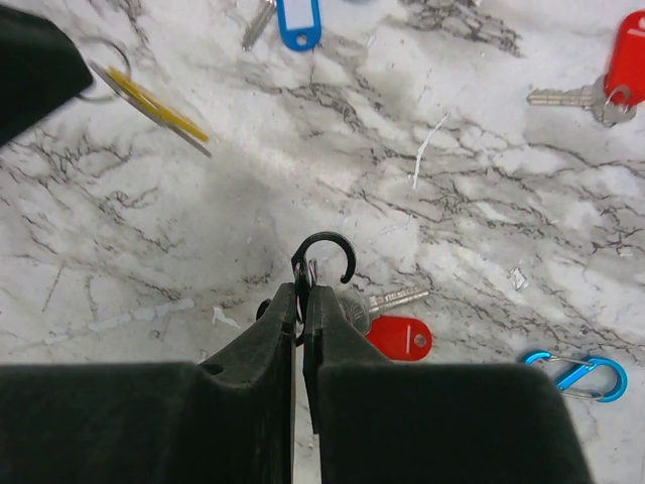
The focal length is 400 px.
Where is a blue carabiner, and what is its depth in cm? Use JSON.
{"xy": [586, 365], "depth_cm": 19.8}
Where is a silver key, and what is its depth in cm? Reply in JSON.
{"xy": [254, 30], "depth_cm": 21.3}
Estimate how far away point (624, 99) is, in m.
0.199
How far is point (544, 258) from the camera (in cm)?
20.5
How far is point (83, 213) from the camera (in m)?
0.221
